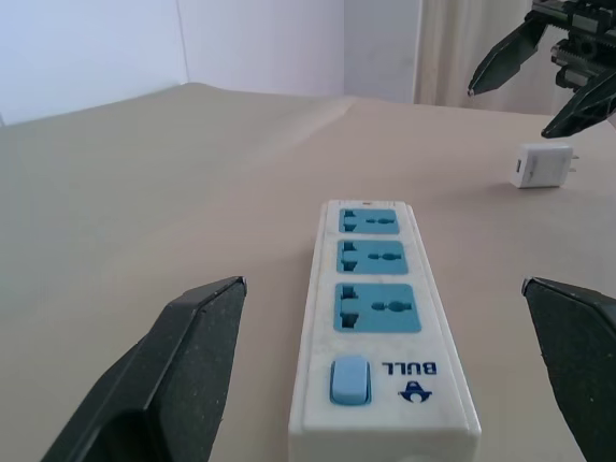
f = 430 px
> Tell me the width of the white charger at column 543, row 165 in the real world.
2.0 in
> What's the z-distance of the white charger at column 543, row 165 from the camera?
14.4 in
